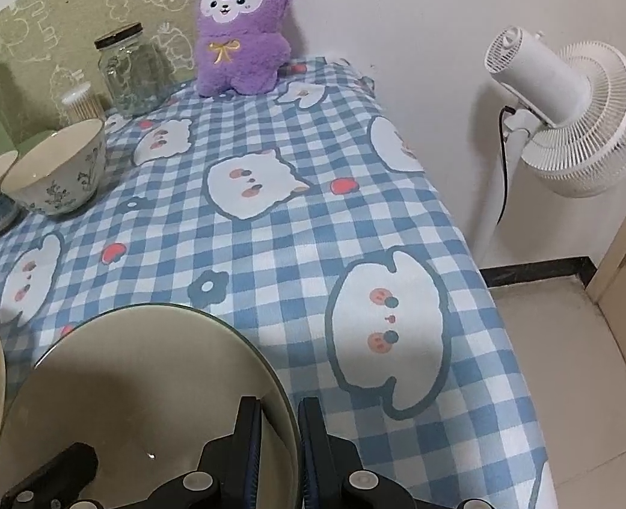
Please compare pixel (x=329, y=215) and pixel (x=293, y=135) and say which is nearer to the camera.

pixel (x=329, y=215)

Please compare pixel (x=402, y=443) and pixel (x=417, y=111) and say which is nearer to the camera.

pixel (x=402, y=443)

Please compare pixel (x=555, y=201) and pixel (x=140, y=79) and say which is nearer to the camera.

pixel (x=140, y=79)

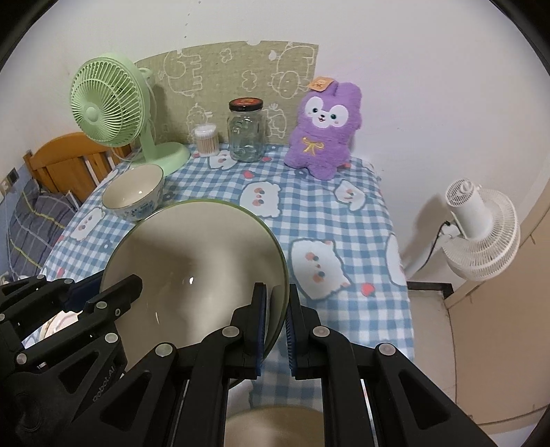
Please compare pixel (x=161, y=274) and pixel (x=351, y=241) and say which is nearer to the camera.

pixel (x=161, y=274)

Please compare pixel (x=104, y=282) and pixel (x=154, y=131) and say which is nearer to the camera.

pixel (x=104, y=282)

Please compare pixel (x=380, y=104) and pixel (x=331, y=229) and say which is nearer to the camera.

pixel (x=331, y=229)

